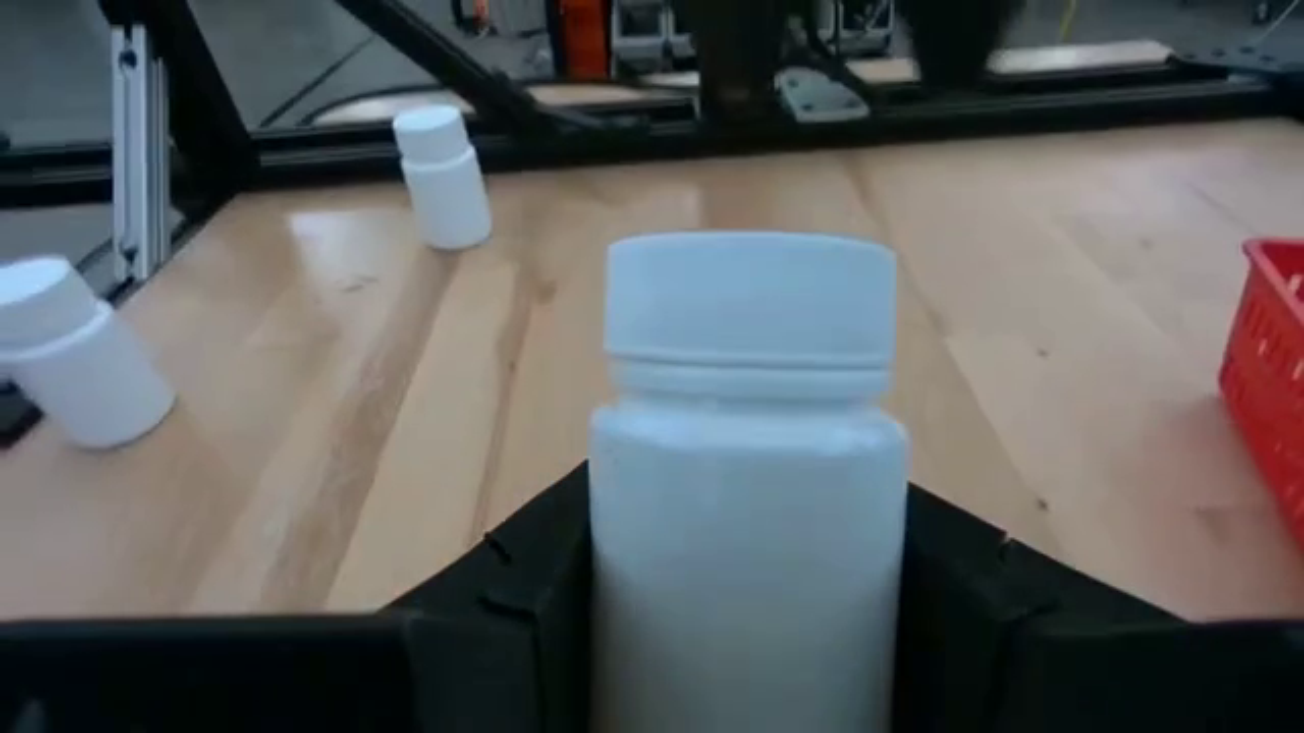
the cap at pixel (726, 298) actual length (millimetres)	34
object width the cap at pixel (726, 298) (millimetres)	14
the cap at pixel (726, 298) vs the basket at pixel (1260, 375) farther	basket
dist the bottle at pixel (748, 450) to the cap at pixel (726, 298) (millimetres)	16
